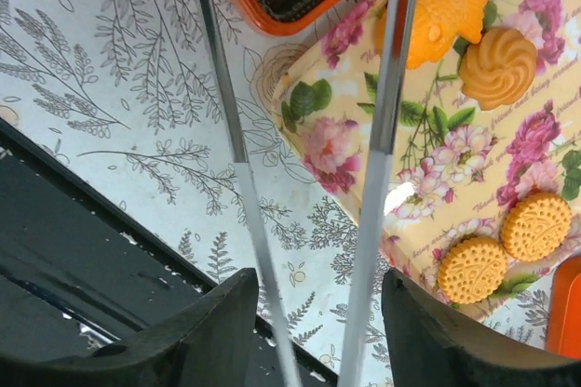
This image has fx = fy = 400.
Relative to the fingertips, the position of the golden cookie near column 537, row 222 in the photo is higher.
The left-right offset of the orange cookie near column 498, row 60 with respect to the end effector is 9.4 cm right.
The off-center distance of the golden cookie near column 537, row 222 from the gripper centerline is 14.2 cm right.
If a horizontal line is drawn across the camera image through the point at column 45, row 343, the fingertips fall above it.
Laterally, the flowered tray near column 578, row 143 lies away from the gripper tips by 16.5 cm right.
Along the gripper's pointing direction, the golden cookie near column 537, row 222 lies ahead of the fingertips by 8.8 cm.
